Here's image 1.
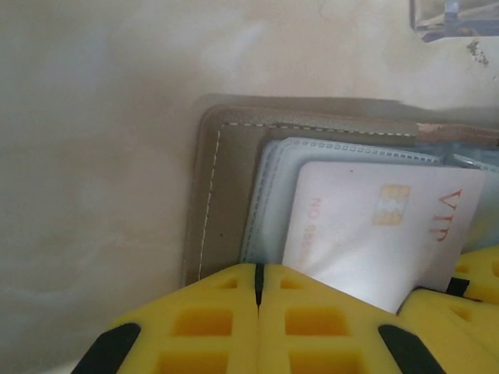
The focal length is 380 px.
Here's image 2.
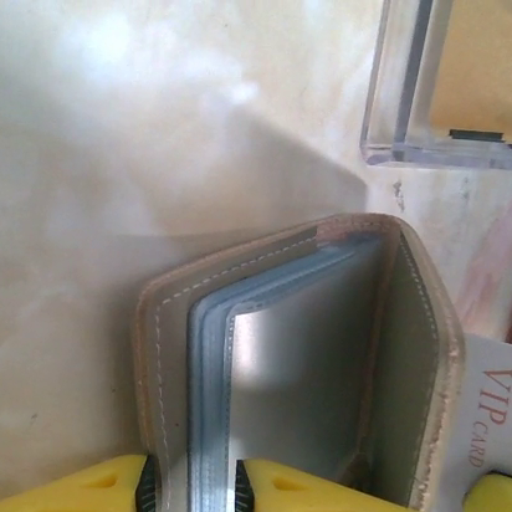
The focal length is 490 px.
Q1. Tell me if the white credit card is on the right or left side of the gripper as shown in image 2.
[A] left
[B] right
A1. [B] right

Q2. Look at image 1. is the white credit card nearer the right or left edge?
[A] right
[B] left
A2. [A] right

